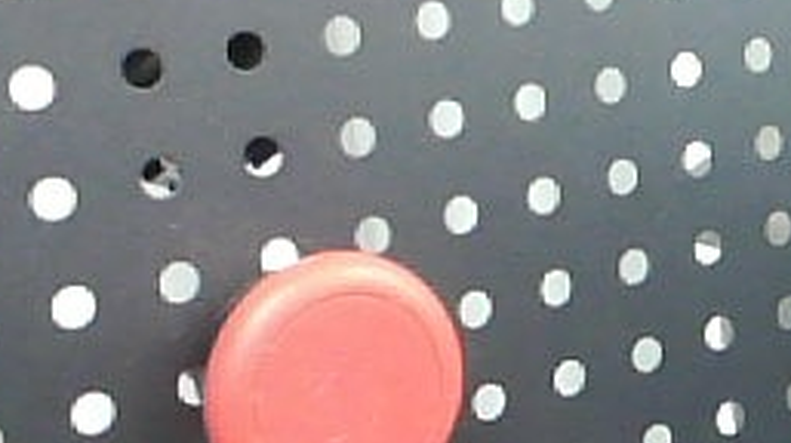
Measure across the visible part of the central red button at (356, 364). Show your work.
Physical size ≈ 3.9 cm
Opposite edges: (205, 384), (462, 351)
Apparent size = √((462 − 205)² + (384 − 351)²) = 259 px
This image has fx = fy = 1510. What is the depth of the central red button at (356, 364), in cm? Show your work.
Distance = focal length × physical size ÷ apparent size = 1510 × 3.9 ÷ 259 = 22.7 cm
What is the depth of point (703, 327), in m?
0.274
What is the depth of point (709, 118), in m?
0.270
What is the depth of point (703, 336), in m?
0.274
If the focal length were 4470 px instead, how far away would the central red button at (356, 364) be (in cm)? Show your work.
Distance = focal length × physical size ÷ apparent size = 4470 × 3.9 ÷ 259 = 67.3 cm
